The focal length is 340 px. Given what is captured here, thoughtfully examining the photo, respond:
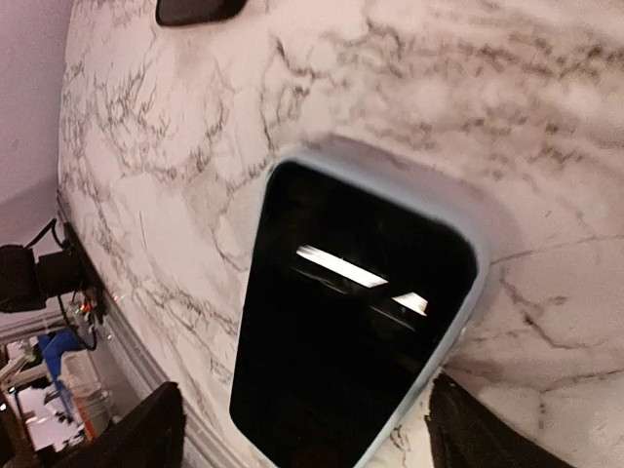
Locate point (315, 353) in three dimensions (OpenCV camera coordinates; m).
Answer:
(0.004, 0.042, 0.110)

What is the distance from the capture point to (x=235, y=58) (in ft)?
0.426

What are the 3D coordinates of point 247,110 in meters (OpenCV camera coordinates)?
(-0.023, -0.049, 0.130)

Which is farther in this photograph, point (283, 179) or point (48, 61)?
point (48, 61)

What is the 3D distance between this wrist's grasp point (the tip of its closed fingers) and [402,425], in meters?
0.042

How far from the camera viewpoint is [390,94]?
90 millimetres

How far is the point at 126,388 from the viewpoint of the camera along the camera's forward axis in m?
0.398

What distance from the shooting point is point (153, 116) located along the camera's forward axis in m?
0.187

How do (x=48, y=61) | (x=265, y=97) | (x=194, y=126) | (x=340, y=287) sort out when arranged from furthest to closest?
(x=48, y=61) > (x=194, y=126) > (x=265, y=97) > (x=340, y=287)

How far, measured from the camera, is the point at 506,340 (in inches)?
3.09

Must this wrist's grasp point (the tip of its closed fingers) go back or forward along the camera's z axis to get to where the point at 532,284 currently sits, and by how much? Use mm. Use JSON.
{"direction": "back", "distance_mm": 21}

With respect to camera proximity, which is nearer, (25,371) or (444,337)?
(444,337)

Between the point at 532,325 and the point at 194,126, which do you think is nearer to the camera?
the point at 532,325

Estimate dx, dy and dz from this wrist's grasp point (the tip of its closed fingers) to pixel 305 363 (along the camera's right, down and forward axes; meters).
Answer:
(-0.001, -0.005, 0.021)

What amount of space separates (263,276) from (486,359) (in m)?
0.079

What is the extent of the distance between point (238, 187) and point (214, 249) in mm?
38

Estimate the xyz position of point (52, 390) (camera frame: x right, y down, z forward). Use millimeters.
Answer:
(-2627, 1658, 2549)

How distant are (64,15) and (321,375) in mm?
652

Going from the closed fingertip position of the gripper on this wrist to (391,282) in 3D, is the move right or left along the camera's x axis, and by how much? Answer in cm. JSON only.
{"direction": "right", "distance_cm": 2.2}

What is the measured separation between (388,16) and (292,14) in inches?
1.59

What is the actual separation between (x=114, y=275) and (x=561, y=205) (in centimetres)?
35.0

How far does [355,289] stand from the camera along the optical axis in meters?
0.095

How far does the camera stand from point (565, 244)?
6.5 centimetres

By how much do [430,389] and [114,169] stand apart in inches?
10.83

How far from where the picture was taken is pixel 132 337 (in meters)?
0.302

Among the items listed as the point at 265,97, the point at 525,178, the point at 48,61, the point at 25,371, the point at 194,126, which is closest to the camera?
the point at 525,178

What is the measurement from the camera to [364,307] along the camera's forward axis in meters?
0.094
